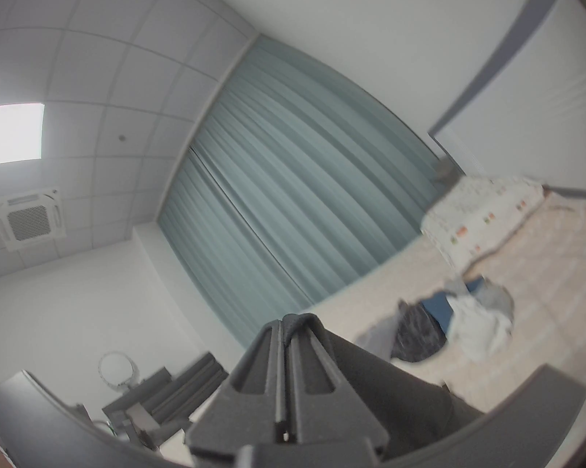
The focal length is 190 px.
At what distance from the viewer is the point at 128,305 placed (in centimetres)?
212.0

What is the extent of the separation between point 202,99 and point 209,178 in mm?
990

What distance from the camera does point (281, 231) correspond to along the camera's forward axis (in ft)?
6.090

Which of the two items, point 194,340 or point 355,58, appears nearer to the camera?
point 355,58

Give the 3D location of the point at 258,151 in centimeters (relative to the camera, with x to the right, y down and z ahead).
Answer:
(-33.9, -82.3, 176.6)

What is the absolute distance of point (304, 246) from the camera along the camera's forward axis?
1.783 m

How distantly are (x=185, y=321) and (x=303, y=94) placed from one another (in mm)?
3167

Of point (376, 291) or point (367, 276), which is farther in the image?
point (367, 276)

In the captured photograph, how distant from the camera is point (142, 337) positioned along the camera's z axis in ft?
6.592

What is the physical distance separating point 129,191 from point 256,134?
1.947 metres

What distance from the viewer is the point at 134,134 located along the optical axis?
147.1 centimetres

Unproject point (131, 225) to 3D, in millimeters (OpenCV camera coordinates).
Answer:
(-2707, -117, 2499)

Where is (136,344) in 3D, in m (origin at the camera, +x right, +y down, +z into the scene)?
(-2.155, 1.583, 1.897)

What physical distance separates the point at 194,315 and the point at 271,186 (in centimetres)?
220.4

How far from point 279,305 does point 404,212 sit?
1.588 meters

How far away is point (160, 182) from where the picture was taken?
234.8 cm

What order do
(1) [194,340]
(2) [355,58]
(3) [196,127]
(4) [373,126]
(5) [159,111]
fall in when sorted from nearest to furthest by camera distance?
(2) [355,58] → (4) [373,126] → (5) [159,111] → (3) [196,127] → (1) [194,340]

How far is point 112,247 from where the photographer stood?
7.817ft

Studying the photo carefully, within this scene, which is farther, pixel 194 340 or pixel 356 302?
pixel 194 340

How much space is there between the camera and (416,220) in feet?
4.384

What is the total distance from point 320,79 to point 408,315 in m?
1.826

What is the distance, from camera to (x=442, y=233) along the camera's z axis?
69.8 centimetres

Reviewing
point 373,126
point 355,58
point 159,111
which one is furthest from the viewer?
point 159,111
